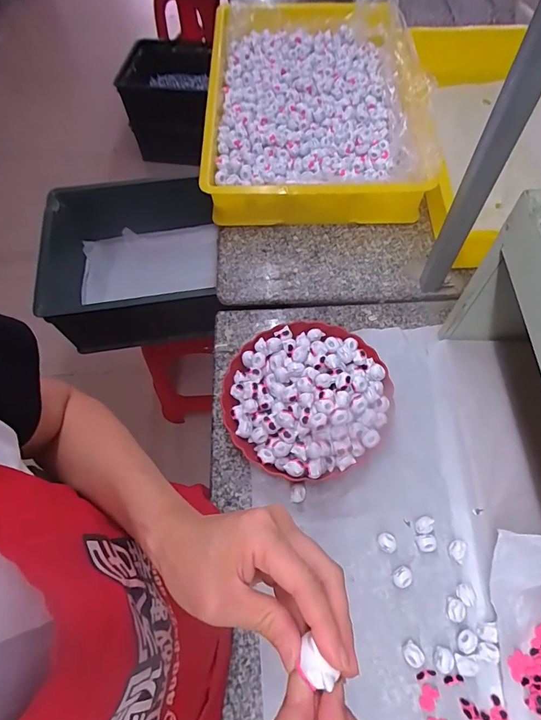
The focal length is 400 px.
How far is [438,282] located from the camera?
68.3 centimetres

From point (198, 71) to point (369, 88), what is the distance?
5.806 ft

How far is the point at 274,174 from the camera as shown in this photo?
751 mm

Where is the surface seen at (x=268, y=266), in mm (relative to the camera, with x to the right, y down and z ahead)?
(-3, -170, 754)

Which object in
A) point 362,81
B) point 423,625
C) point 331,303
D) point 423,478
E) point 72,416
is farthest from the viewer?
point 362,81

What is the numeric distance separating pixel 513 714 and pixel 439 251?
1.980 feet

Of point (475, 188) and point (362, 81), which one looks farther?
point (362, 81)

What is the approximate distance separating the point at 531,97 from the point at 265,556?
509 millimetres

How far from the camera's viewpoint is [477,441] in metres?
0.57

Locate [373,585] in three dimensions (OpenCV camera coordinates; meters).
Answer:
(0.134, 0.293, 0.498)

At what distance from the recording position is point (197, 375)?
1.18 meters

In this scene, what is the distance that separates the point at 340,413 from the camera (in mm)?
538

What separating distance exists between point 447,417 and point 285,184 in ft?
1.56

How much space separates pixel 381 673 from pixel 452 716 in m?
0.09

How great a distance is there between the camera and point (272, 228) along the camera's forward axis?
2.596 ft

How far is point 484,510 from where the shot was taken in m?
0.52

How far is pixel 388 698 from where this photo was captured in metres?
0.44

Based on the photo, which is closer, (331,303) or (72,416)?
(72,416)

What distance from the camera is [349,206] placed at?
738 millimetres

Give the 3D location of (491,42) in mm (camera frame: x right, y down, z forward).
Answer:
(493, -703, 915)

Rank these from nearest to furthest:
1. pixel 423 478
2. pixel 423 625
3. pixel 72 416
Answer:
pixel 72 416
pixel 423 625
pixel 423 478

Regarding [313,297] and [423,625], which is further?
[313,297]

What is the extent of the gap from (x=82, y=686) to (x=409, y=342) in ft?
2.01
